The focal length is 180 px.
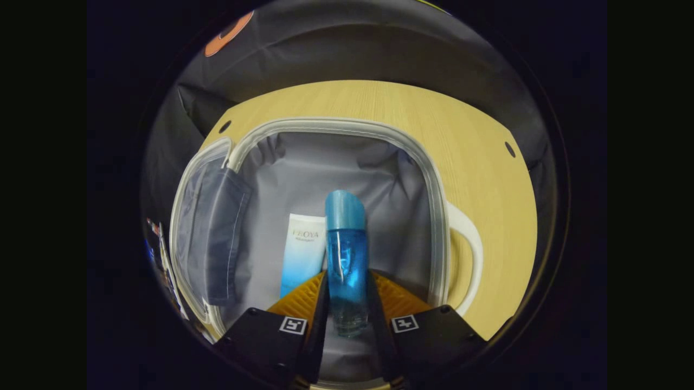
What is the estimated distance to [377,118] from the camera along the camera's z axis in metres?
0.28

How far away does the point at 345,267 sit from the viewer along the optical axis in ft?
0.42

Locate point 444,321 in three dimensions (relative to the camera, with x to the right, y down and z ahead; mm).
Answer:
(46, 59, 58)

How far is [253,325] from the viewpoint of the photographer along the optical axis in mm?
58

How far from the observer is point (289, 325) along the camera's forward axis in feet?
0.21

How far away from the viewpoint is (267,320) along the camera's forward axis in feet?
0.21

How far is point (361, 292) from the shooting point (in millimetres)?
124

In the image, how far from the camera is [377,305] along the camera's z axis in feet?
0.29

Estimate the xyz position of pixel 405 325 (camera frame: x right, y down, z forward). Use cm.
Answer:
(2.7, 6.0, 6.2)

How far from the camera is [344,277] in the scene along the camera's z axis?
0.412 feet

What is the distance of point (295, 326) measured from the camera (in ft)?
0.21

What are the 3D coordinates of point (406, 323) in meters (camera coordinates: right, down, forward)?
(0.028, 0.059, 0.063)
